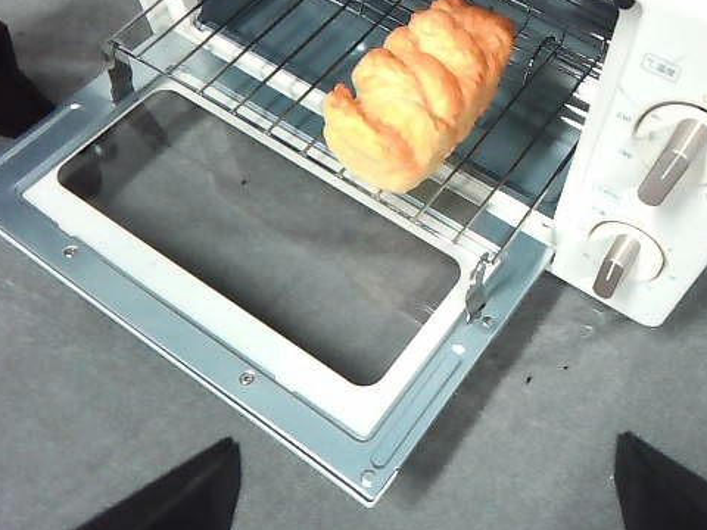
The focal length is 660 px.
Relative to the gripper's current aim, how far over and up or down is the bread at pixel (423, 86)?
left 0.002 metres, up 0.053 metres
Estimate how far the oven at pixel (181, 193) sits to the left or right of the gripper tips.
left 0.153 metres
how far ahead along the gripper direction is the oven at pixel (181, 193)
around 0.306 metres
How far forward along the approach axis does the bread at pixel (423, 86) sit relative to the gripper's fingertips?
around 0.216 metres
